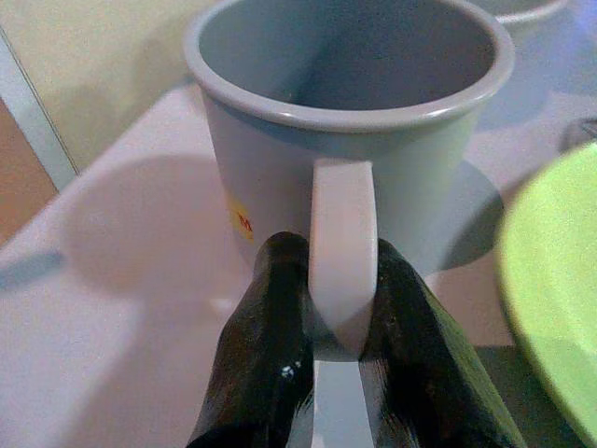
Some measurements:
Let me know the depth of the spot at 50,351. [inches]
5.1 inches

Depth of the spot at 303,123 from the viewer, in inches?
3.0 inches

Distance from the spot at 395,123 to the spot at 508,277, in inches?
3.4 inches

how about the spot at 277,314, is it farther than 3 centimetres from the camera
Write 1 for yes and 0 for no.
1

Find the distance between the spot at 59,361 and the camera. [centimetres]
12.7 centimetres

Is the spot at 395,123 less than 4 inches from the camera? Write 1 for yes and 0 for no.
1

